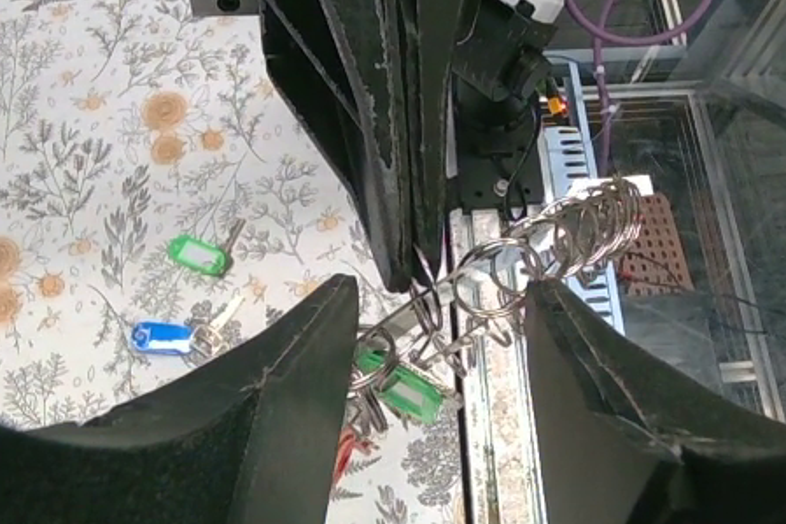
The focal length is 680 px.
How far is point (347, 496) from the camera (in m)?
0.48
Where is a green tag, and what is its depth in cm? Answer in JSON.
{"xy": [198, 256], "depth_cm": 54.7}
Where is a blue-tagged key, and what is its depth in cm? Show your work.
Location: (153, 337)
Opposite edges: (131, 336), (191, 340)
Size in pixels = √((191 − 131)² + (340 − 336)²) = 60 px
Real size ≈ 4.5 cm
Distance from the camera = focal length × real size ÷ size in pixels = 680 × 4.5 ÷ 60 = 51.0 cm
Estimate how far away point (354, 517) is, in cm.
47.5
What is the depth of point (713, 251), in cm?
56.1
